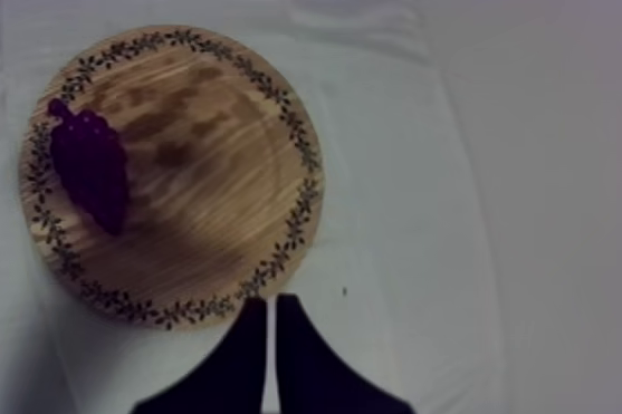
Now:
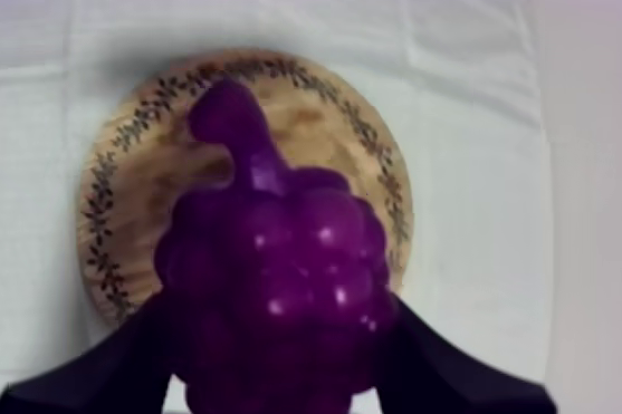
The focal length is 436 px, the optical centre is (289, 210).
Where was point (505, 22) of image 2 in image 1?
out of view
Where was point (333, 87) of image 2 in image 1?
[226, 47]
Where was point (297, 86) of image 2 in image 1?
[195, 50]
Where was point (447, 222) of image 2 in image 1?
[353, 149]
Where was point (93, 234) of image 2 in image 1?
[35, 194]
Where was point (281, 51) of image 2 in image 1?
[177, 25]
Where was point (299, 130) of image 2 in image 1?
[203, 85]
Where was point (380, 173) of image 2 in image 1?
[280, 113]
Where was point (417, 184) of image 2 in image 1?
[317, 119]
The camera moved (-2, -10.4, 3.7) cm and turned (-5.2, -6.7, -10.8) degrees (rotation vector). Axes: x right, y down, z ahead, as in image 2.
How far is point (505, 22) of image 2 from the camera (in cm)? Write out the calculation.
In image 1: out of view, so can't triangulate
Estimated depth ≈ 44.8 cm
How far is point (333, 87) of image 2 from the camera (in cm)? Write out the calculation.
In image 1: (226, 47)
Lens distortion: too large to triangulate
Estimated depth ≈ 38.3 cm
